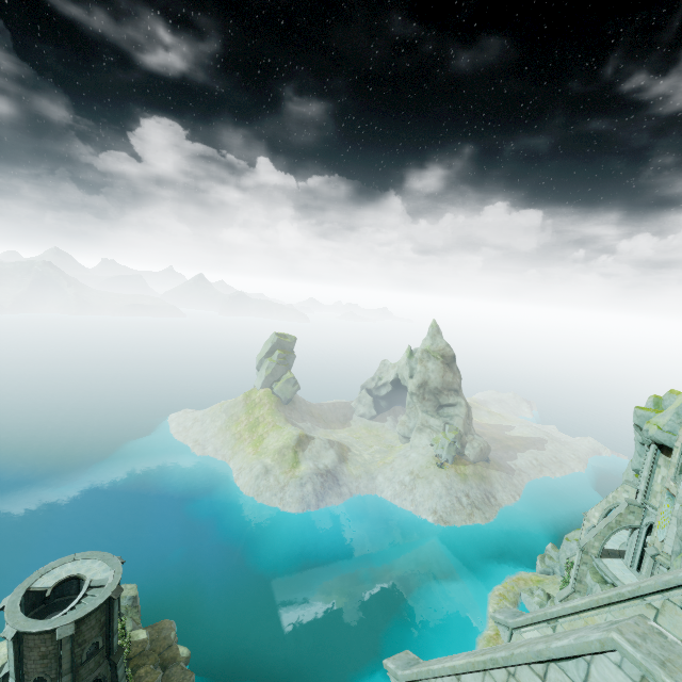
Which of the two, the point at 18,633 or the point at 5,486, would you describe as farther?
the point at 5,486

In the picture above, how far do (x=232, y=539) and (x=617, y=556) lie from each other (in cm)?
5254

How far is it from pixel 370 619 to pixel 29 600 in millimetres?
40307

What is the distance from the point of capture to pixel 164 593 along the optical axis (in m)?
48.0

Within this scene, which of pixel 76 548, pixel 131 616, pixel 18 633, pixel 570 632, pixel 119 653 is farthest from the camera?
pixel 76 548

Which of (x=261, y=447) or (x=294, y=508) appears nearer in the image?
(x=294, y=508)

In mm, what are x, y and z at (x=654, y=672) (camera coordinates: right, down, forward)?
(3926, 4152, 4266)

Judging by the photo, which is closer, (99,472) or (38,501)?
(38,501)

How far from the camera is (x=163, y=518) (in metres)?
62.3

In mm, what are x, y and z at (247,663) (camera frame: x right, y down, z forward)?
(-11211, 38758, 41000)

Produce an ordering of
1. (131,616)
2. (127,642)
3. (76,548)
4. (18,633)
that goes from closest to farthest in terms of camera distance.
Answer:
(18,633) < (127,642) < (131,616) < (76,548)

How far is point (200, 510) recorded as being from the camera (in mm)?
62844

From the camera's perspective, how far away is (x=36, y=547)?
54.5 meters

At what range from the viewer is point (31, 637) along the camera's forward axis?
2283 centimetres

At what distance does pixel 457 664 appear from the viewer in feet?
23.6

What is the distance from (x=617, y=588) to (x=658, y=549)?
27.1 meters

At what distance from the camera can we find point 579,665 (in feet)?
16.8

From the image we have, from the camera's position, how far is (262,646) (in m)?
43.4

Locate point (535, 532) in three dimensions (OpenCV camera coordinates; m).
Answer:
(35.64, 35.06, 62.50)

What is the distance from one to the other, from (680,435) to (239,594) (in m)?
56.0

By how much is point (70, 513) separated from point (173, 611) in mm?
31676

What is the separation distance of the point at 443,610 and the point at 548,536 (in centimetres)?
3094

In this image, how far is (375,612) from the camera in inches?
1902
